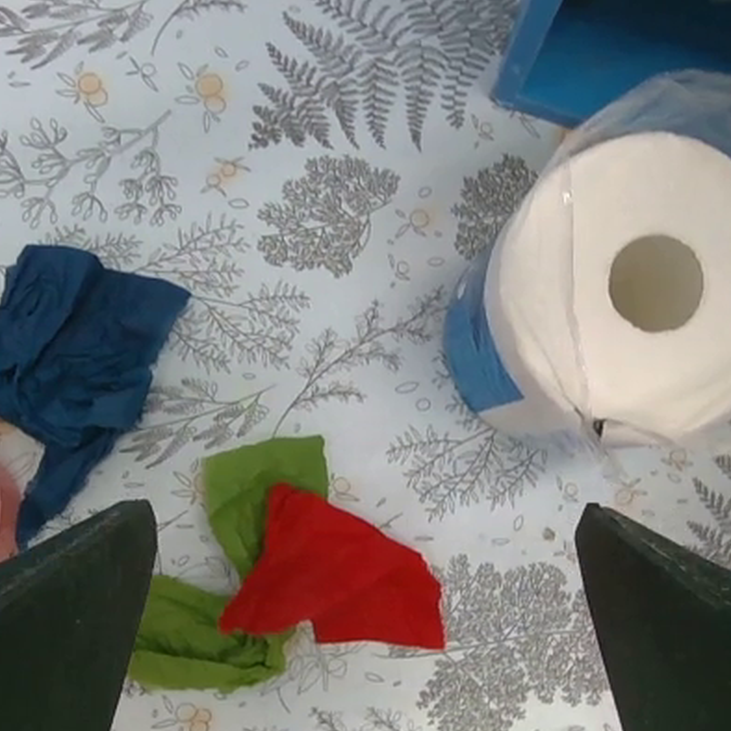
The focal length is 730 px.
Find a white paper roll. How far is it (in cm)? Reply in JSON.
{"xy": [644, 288], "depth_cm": 25.6}
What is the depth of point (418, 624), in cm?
34.0
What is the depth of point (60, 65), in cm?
35.2
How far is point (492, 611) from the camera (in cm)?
34.7
